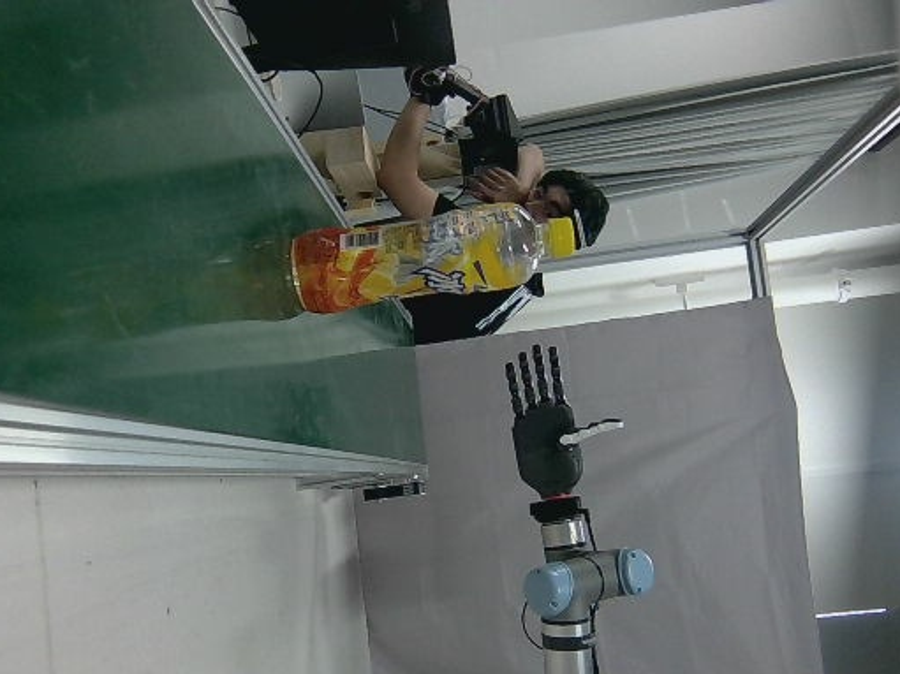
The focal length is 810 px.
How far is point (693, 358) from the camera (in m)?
1.705
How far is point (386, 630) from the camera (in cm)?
174.4
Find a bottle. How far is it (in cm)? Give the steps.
Location: (478, 247)
Opposite edges: (428, 219), (438, 292)
Size in pixels = sqrt((438 - 428)^2 + (292 - 219)^2) = 74 px
Real size: about 5.7 cm
Depth = focal length * real size / size in pixels = 810 * 5.7 / 74 = 62.4 cm
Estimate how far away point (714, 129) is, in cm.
278.2
